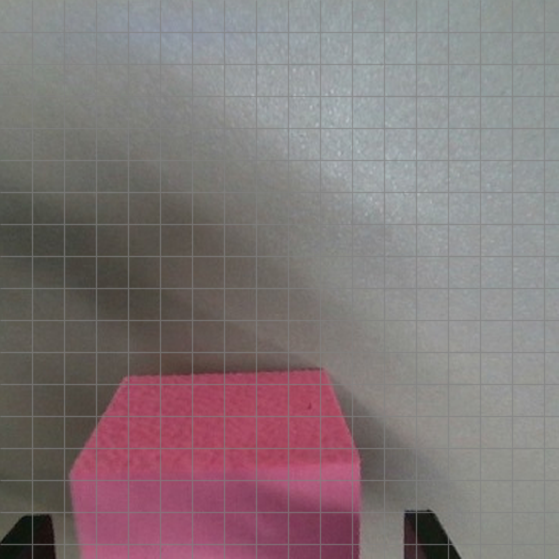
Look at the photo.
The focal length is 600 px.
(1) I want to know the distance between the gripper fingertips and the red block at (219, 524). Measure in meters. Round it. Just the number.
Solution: 0.05
